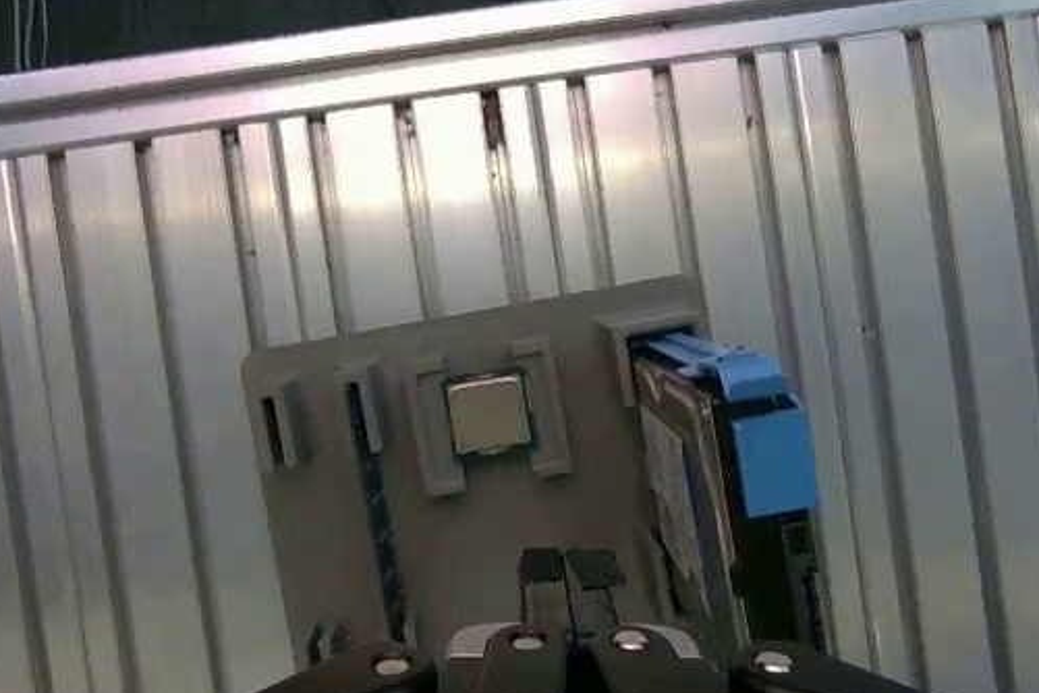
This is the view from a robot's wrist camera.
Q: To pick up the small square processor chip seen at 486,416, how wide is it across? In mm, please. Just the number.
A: 32
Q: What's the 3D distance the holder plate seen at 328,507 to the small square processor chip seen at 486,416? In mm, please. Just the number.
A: 83
